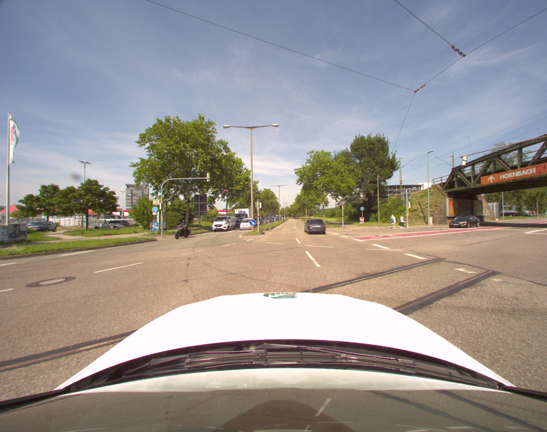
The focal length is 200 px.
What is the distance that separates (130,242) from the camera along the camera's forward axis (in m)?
14.0

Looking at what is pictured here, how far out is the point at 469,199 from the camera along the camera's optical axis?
1539 inches

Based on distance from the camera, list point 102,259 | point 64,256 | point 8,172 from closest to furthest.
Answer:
point 102,259 < point 64,256 < point 8,172

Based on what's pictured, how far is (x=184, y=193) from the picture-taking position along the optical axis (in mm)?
28148

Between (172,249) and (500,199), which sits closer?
(172,249)

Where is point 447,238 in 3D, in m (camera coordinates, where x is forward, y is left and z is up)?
(13.49, -11.21, -1.52)

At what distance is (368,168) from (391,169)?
3587 mm

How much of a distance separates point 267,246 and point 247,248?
1085mm

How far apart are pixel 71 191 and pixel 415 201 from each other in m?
50.7

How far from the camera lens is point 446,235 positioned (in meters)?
15.7

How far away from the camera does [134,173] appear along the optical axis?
843 inches

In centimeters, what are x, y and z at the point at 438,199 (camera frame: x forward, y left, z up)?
(3164, -2497, 236)

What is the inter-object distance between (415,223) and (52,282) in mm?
35087

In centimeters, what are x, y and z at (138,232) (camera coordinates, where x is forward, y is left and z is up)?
(2480, 1682, -217)

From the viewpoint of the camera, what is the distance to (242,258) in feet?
26.2

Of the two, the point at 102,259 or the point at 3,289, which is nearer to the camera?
the point at 3,289

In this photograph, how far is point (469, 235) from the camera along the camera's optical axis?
14.7 metres

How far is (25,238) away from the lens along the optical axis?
14813 mm

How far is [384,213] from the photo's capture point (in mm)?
34420

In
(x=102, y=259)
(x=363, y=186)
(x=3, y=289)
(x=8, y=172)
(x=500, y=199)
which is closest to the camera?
(x=3, y=289)

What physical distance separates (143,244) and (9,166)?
63.7ft

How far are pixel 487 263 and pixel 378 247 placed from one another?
3865 millimetres
